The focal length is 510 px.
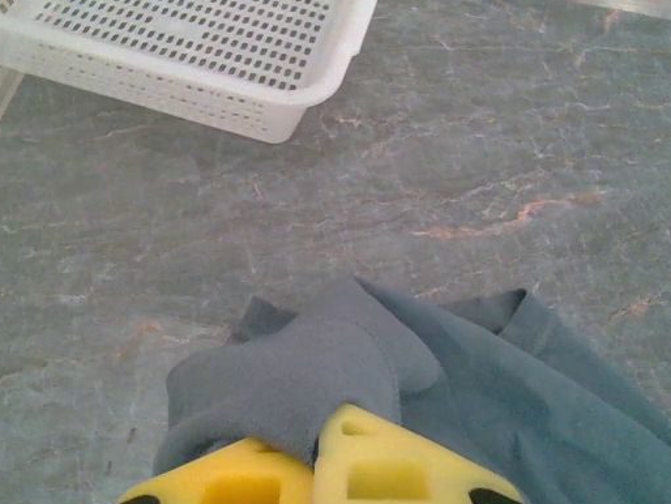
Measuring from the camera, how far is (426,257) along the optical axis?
41.1 cm

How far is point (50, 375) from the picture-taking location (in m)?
0.339

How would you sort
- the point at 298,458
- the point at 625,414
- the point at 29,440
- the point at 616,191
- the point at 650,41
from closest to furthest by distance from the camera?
the point at 298,458 < the point at 29,440 < the point at 625,414 < the point at 616,191 < the point at 650,41

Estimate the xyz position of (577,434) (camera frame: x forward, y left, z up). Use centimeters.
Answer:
(35.7, -16.4, -12.3)

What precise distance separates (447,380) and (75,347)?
0.859 ft

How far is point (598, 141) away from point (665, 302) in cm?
15.5

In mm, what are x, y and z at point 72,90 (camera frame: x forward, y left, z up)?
(433, 230, 141)

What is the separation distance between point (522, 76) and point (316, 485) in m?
0.511

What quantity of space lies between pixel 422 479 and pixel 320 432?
1.7 centimetres

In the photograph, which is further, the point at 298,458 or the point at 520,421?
the point at 520,421

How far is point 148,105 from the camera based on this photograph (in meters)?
0.420

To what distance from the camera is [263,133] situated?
412 mm

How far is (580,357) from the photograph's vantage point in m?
0.384

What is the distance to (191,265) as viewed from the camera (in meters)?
0.384

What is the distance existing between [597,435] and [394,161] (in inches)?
10.00

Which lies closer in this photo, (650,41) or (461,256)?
(461,256)

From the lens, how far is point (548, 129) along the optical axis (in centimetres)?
47.9

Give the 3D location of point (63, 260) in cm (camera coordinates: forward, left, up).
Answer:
(37.2, 20.4, -0.6)

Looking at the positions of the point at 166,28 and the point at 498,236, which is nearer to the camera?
the point at 498,236

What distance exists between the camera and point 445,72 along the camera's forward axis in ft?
1.615

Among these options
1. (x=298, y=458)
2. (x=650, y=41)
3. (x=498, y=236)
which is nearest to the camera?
(x=298, y=458)

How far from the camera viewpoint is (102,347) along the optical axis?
0.351 metres

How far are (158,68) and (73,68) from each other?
0.353 ft
